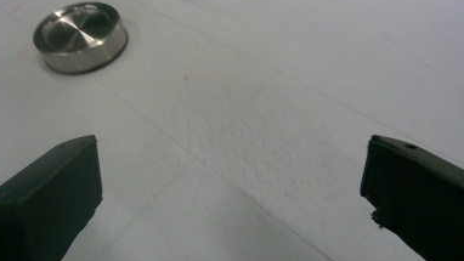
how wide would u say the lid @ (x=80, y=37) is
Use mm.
approximately 67 millimeters
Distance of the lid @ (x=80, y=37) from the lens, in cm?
approximately 21.2 centimeters
